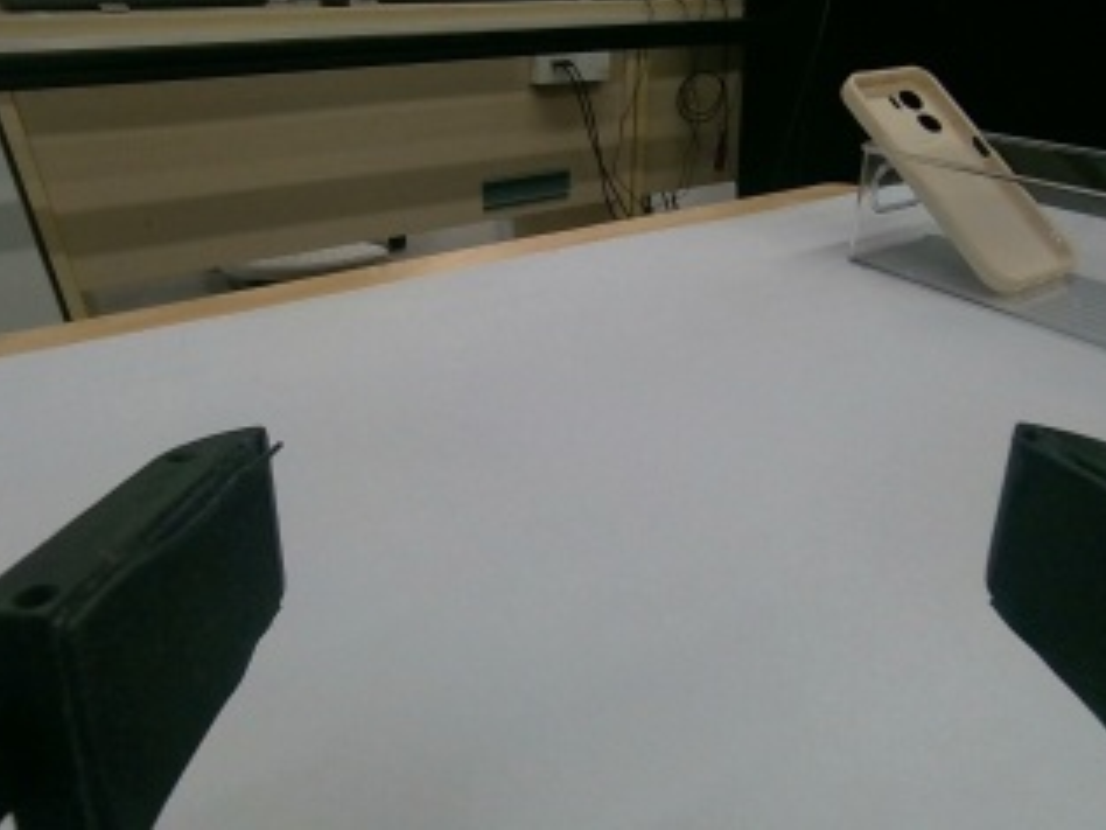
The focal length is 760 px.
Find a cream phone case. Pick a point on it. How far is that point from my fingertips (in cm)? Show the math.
Where the fingertips would meet: at (615, 460), depth ≈ 11.4 cm
Cream phone case: at (1016, 250), depth ≈ 44.3 cm
Forward = object depth − fingertip depth = 44.3 − 11.4 = 32.9 cm
Right of the fingertips ≈ 26.4 cm
Down from the fingertips ≈ -10.1 cm
Total distance = √(forward² + right² + down²) = √(32.9² + 26.4² + (-10.1)²) = 43.4 cm
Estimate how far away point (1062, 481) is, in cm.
8.2
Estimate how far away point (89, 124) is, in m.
1.212
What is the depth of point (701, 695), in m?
0.197
